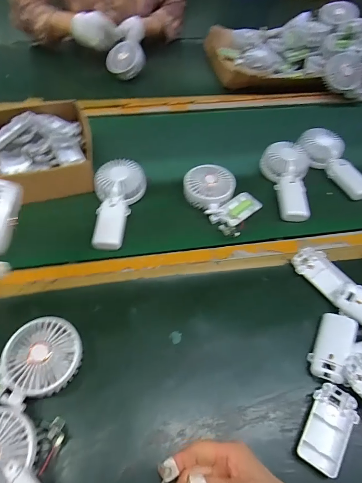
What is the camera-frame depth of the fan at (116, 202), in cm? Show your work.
Edge pixels: (121, 159), (117, 250)
Physical size across the view ≈ 15.7 cm
Size in pixels = sqrt((121 - 117)^2 + (250 - 159)^2) = 91 px
Focal length ≈ 320 px
Distance = focal length * physical size / size in pixels = 320 * 15.7 / 91 = 55.2 cm
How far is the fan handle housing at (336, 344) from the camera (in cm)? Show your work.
Edge pixels: (340, 314), (322, 379)
Physical size across the view ≈ 9.0 cm
Size in pixels = sqrt((340 - 322)^2 + (379 - 314)^2) = 67 px
Distance = focal length * physical size / size in pixels = 320 * 9.0 / 67 = 43.0 cm
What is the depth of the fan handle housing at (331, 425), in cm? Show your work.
Edge pixels: (343, 390), (313, 467)
Physical size across the view ≈ 9.9 cm
Size in pixels = sqrt((343 - 313)^2 + (467 - 390)^2) = 83 px
Distance = focal length * physical size / size in pixels = 320 * 9.9 / 83 = 38.2 cm
